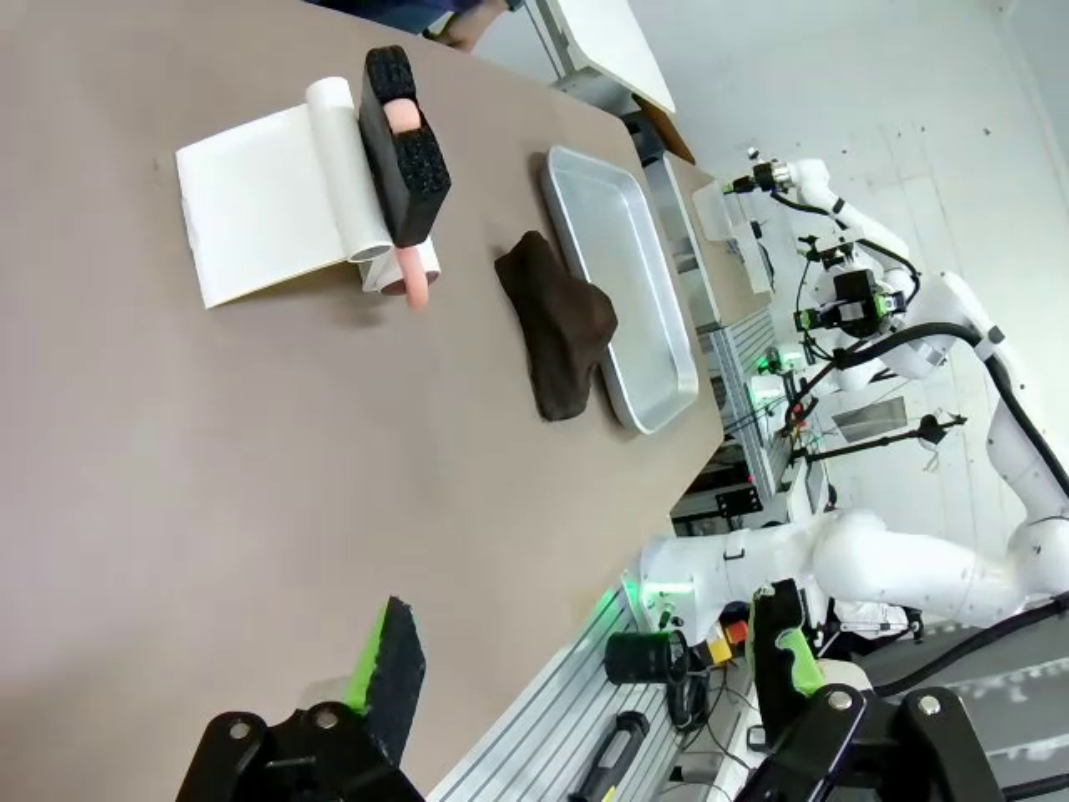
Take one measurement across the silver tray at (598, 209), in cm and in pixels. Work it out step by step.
Actual size: about 36.4 cm
Edges: (581, 154), (668, 421)
Size in pixels = sqrt((668 - 581)^2 + (421 - 154)^2) = 281 px
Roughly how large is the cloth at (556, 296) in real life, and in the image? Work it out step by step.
Actual size: about 16.4 cm
Edges: (538, 235), (587, 398)
Size in pixels = sqrt((587 - 538)^2 + (398 - 235)^2) = 170 px
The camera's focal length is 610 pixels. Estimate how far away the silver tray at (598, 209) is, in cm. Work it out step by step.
Distance from the camera = focal length * actual size / size in pixels = 610 * 36.4 / 281 = 79.0 cm
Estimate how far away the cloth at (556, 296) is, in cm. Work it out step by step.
Distance from the camera = focal length * actual size / size in pixels = 610 * 16.4 / 170 = 58.8 cm
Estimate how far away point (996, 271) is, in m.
2.731
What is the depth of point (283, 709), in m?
0.284
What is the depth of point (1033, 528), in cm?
58.5
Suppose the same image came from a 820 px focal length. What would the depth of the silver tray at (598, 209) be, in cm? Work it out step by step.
Distance from the camera = focal length * actual size / size in pixels = 820 * 36.4 / 281 = 106.2 cm
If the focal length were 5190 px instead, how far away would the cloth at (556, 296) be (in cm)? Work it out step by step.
Distance from the camera = focal length * actual size / size in pixels = 5190 * 16.4 / 170 = 500.7 cm
